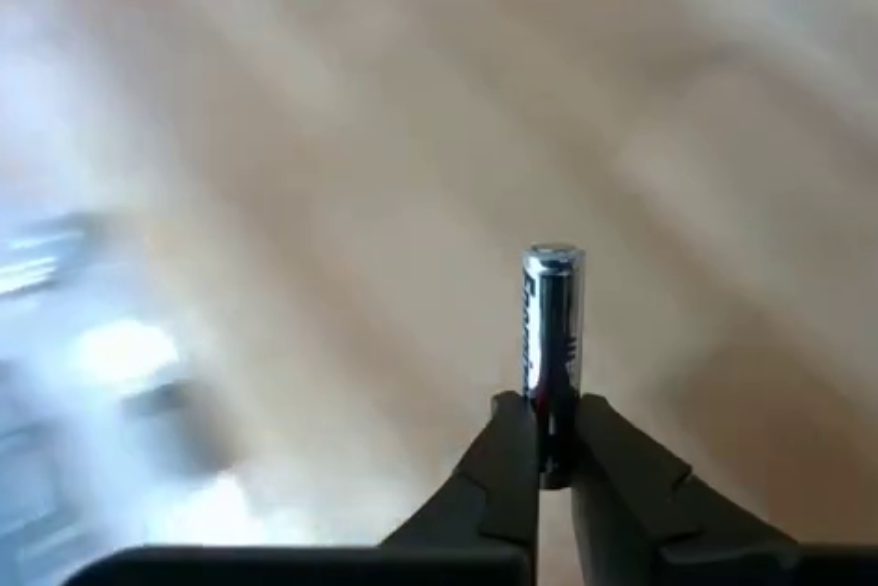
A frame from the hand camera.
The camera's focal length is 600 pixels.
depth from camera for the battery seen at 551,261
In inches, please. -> 3.7 in.
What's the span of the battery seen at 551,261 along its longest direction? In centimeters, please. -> 3.9 cm.
